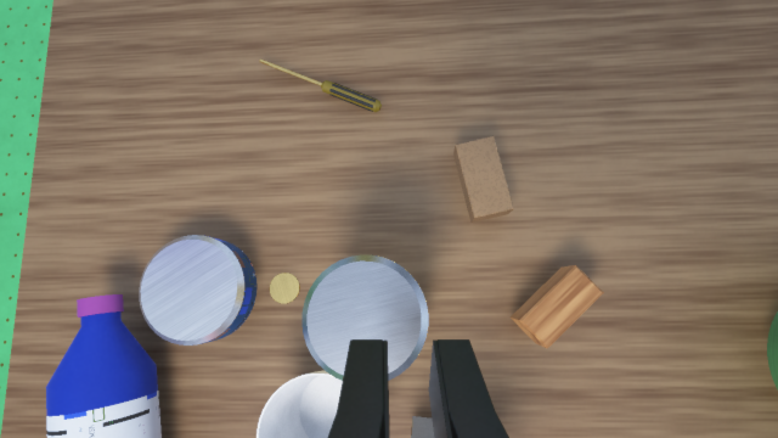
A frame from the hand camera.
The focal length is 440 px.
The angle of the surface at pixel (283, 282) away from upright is 90°.
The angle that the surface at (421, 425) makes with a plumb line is 19°.
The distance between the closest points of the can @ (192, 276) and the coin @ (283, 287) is 1.0cm.
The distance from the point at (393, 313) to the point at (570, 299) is 14.3cm.
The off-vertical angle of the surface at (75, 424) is 83°.
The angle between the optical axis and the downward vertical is 10°.
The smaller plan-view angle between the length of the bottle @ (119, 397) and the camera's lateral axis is 81°.
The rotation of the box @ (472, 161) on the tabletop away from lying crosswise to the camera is 78°.
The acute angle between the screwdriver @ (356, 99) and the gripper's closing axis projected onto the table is 24°.
